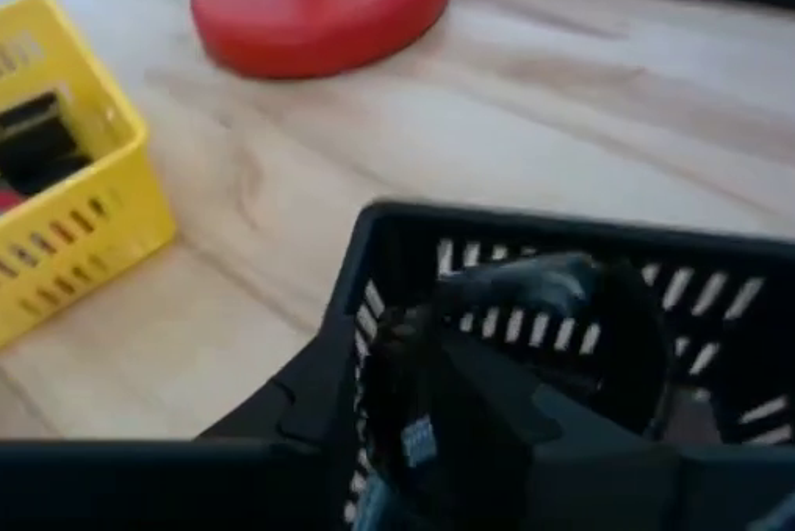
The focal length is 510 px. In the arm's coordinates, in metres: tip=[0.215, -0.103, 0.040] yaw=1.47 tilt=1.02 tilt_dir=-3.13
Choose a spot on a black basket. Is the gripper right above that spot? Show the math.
Black basket: at (717, 306)
Going straight down, the gripper lands at: (411, 426)
Offset right in the image ≈ 0.075 m
Offset up in the image ≈ 0.011 m
Image right, in the arm's axes = (cos(yaw), sin(yaw)) = (cos(1.47), sin(1.47)) = (0.101, 0.995)
Image up, in the arm's axes = (-sin(yaw), cos(yaw)) = (-0.995, 0.101)
Move = offset right · image right + offset up · image up = 0.075 · (0.101, 0.995) + 0.011 · (-0.995, 0.101) = (-0.003, 0.076) m
Goal = tip + move = (0.215, -0.103) + (-0.003, 0.076) = (0.212, -0.027) m
Length of the move = √((-0.003)² + 0.076²) = 0.076 m
Lined up (within 0.02 m)? 0.076 ≥ 0.02, so no
